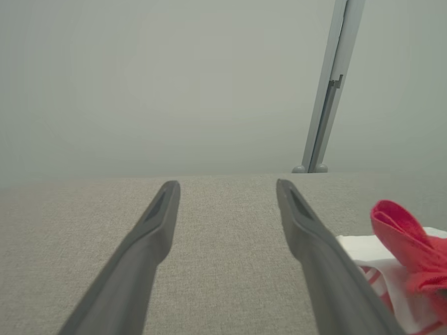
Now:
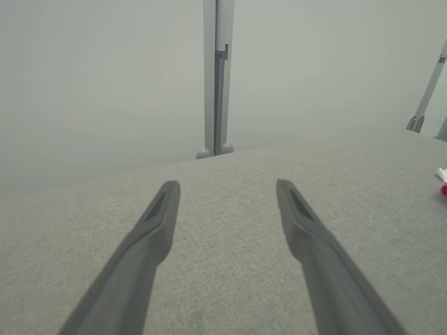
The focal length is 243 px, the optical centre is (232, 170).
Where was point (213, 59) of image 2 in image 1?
[326, 86]
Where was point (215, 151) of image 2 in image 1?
[309, 169]
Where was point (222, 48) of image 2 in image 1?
[336, 78]
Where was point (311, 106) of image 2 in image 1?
[415, 140]
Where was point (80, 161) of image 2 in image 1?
[201, 159]
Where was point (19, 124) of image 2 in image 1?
[168, 124]
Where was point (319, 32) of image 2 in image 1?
[436, 69]
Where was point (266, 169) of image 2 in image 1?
[375, 192]
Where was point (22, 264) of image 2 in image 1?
[203, 221]
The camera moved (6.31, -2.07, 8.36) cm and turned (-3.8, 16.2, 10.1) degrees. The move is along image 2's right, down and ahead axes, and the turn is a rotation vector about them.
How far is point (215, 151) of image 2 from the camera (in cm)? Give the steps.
Same point in image 1: (309, 169)
Lens distortion: small
With the camera's turn undone = (309, 169) rotated by (3.8, -16.2, -10.1) degrees = (236, 146)
Disparity in x = 236 - 215 = 21 px
Pixels from centre = 236 - 232 = 4 px
Depth = (focal length × move right - pixels from centre × move ahead) / disparity = (243 × 6.31 - 4 × 8.36) / 21 = (1533.33 - 33.44) / 21 = 1499.89 / 21 = 71.4 cm
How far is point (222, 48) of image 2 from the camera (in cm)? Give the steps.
Same point in image 1: (336, 78)
Lens distortion: small
With the camera's turn undone = (336, 78) rotated by (3.8, -16.2, -10.1) degrees = (246, 55)
Disparity in x = 246 - 222 = 24 px
Pixels from centre = 246 - 232 = 14 px
Depth = (focal length × move right - pixels from centre × move ahead) / disparity = (243 × 6.31 - 14 × 8.36) / 24 = (1533.33 - 117.04) / 24 = 1416.29 / 24 = 59.0 cm
